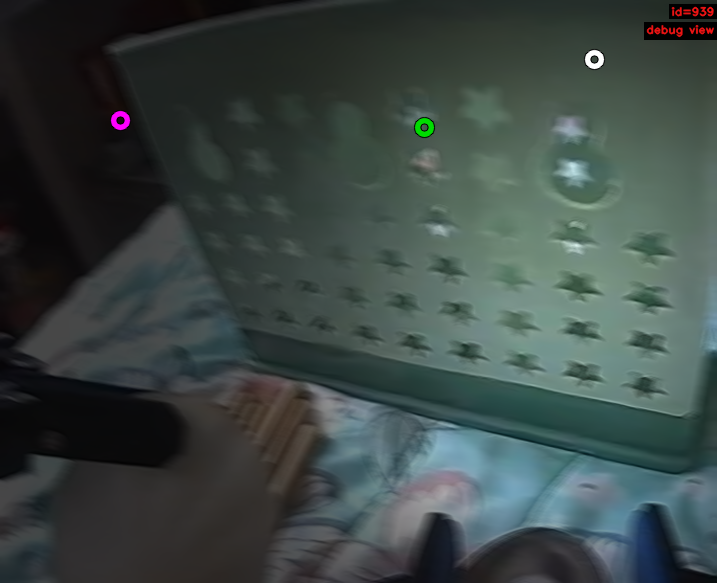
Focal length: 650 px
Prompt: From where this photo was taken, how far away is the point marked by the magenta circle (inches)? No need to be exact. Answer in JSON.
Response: {"estimate_in": 40}

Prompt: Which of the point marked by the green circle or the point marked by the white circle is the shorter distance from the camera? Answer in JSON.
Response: {"estimate": "point marked by the white circle"}

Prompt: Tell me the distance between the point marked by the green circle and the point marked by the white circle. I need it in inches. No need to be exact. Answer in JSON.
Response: {"estimate_in": 2}

